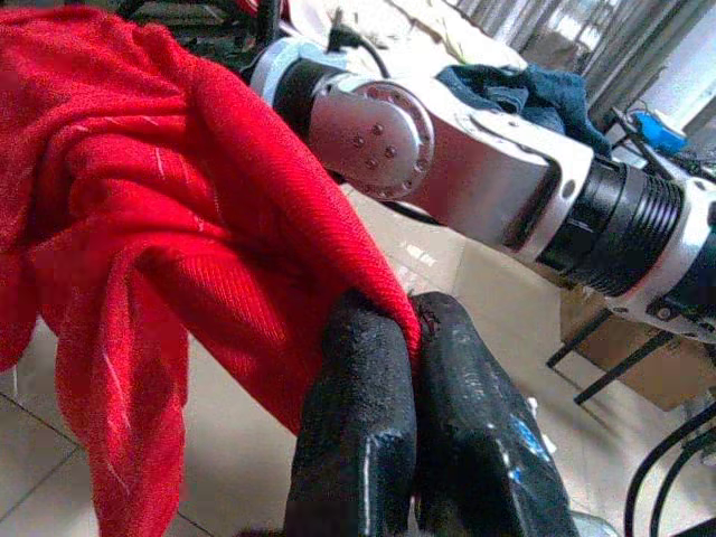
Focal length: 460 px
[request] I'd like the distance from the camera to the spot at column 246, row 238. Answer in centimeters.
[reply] 11.6
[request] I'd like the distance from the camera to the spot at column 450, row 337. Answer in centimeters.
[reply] 7.1
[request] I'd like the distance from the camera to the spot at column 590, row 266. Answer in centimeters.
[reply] 19.7
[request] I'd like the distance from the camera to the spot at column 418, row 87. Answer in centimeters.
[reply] 20.4
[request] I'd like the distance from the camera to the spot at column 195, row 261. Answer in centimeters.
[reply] 11.0
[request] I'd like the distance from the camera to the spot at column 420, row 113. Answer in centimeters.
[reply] 19.6
